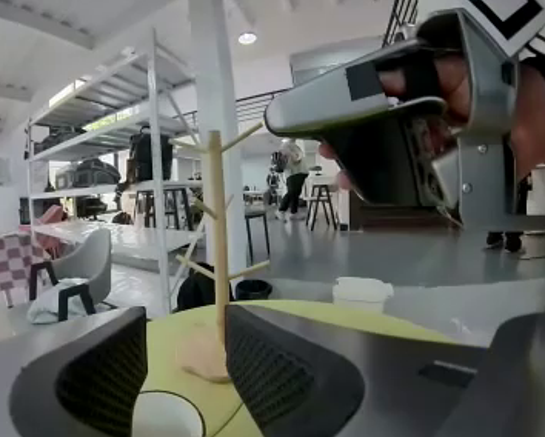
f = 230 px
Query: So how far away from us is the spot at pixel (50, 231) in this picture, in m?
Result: approximately 1.547 metres
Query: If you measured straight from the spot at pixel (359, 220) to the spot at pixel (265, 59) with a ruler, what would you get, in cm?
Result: approximately 660.3 centimetres
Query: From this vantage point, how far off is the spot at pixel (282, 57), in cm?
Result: approximately 700.6 centimetres
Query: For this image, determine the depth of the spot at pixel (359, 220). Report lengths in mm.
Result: approximately 3463 millimetres
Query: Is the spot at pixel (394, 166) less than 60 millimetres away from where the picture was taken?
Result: no
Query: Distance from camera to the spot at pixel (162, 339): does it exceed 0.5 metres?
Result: no
